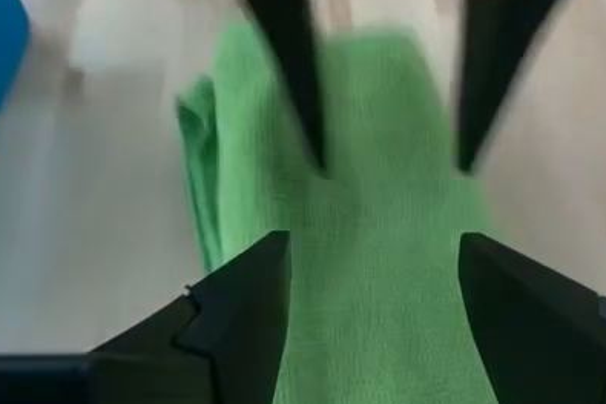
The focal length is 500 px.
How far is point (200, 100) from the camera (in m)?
0.19
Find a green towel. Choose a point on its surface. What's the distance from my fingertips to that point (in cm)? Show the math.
Where the fingertips would meet: pixel (377, 253), depth ≈ 11.0 cm
Green towel: pixel (382, 377), depth ≈ 14.6 cm
Forward = object depth − fingertip depth = 14.6 − 11.0 = 3.6 cm
Right of the fingertips ≈ 0.5 cm
Down from the fingertips ≈ 4.3 cm
Distance = √(forward² + right² + down²) = √(3.6² + 0.5² + 4.3²) = 5.6 cm
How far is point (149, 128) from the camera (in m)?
0.21
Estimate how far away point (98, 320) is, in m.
0.17
